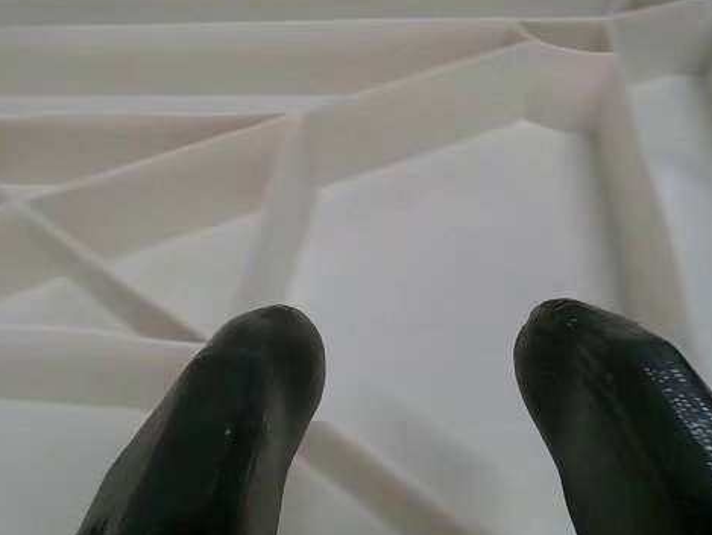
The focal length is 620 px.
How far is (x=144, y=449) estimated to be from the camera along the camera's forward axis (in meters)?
0.064

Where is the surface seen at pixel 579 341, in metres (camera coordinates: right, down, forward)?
(0.030, 0.010, 0.080)

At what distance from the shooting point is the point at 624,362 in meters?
0.070

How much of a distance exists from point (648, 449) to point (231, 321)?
0.058 meters

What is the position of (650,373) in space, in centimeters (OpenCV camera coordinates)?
(3.3, 1.2, 6.7)

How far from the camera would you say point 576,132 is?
0.204 meters

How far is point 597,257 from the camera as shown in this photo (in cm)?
16.4

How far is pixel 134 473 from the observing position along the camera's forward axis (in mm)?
62

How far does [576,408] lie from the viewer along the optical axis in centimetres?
7.7

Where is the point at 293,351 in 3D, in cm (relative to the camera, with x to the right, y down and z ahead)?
(-0.9, 1.2, 8.7)

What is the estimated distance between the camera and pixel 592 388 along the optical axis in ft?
0.238

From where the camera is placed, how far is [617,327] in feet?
0.256

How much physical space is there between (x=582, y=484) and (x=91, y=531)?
0.059 meters

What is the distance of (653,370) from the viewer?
6.7cm
